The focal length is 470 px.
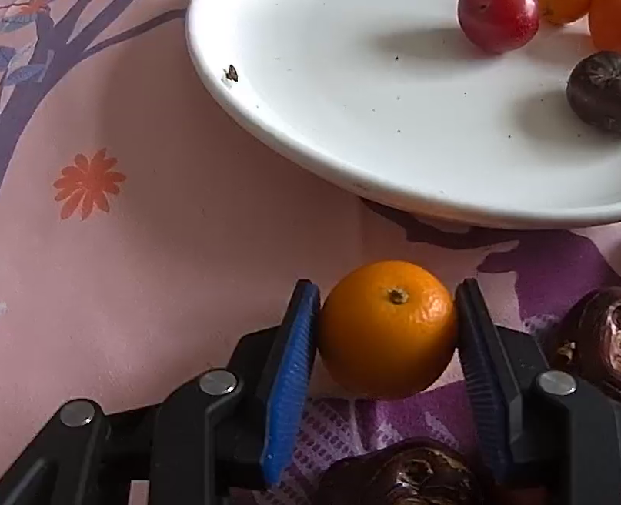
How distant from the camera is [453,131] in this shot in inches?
6.73

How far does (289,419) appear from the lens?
87mm

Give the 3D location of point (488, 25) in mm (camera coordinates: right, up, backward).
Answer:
(76, 97, -177)

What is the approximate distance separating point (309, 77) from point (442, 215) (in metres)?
0.102

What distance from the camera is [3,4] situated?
277 millimetres

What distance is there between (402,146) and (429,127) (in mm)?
16

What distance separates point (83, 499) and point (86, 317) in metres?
0.099

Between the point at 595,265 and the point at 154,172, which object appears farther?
the point at 154,172

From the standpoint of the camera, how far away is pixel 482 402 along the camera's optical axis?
8.5 cm

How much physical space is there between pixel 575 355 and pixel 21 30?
346mm

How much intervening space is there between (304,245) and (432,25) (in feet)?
0.447

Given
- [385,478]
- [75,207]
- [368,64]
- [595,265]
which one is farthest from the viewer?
[368,64]

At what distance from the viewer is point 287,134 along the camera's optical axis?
131 millimetres

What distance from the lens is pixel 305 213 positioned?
0.535ft

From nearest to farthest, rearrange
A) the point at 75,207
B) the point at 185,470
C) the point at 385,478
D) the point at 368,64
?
the point at 185,470 → the point at 385,478 → the point at 75,207 → the point at 368,64

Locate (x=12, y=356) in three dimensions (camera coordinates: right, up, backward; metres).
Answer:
(-0.105, -0.040, -0.140)

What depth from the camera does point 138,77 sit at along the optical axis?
208 millimetres

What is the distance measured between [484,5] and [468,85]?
1.47 inches

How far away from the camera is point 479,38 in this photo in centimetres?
18.4

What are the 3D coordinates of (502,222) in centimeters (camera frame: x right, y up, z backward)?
(5.0, 0.7, -11.7)

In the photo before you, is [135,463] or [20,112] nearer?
[135,463]

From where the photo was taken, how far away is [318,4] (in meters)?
0.221

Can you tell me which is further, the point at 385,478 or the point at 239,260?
the point at 239,260
